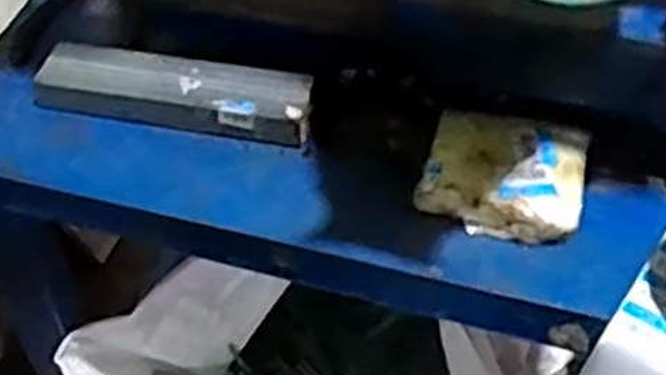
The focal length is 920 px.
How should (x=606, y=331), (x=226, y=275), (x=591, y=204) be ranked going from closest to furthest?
(x=606, y=331)
(x=591, y=204)
(x=226, y=275)

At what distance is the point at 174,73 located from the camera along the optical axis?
2.154 feet

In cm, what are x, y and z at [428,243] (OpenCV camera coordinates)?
(5.9, 3.5, 59.3)

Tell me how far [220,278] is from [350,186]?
27.4cm

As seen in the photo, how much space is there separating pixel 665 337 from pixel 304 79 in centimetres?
28.3

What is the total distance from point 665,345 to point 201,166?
313 millimetres

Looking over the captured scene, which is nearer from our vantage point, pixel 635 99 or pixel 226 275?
pixel 635 99

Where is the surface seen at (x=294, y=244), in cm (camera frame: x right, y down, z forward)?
(-2.5, 3.6, 58.4)

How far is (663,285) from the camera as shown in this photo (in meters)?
0.570

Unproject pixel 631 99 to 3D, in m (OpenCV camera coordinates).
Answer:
(0.180, -0.054, 0.579)

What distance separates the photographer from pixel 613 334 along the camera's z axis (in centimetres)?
55.6

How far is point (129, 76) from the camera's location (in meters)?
0.660

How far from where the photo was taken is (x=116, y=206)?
24.25 inches

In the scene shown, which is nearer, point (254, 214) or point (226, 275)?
point (254, 214)

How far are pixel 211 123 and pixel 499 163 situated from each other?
0.198 m

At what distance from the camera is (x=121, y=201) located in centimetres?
61.6

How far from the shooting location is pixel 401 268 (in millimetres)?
580

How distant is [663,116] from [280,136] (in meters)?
0.245

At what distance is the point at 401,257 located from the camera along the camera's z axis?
58.3cm

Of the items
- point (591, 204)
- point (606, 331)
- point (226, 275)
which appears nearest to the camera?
point (606, 331)

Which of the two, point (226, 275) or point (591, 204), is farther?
point (226, 275)

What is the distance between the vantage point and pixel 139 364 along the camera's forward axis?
947mm

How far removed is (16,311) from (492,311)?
1.007m
